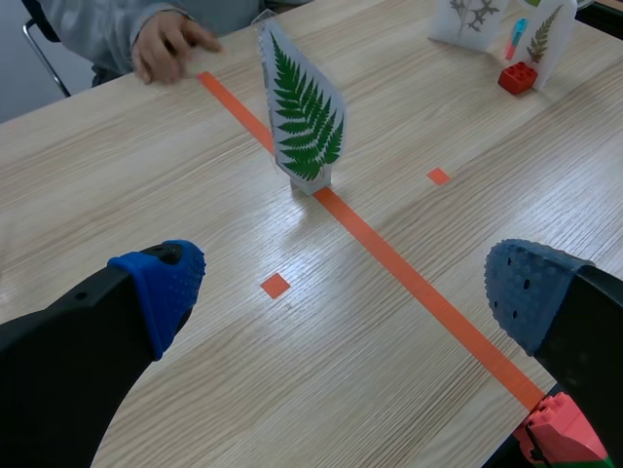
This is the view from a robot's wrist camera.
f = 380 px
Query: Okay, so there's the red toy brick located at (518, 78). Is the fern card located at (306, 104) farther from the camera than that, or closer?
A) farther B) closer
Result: B
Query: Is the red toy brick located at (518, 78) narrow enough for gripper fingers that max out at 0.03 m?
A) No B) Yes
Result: A
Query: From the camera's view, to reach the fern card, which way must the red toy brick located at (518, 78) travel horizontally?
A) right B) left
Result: B
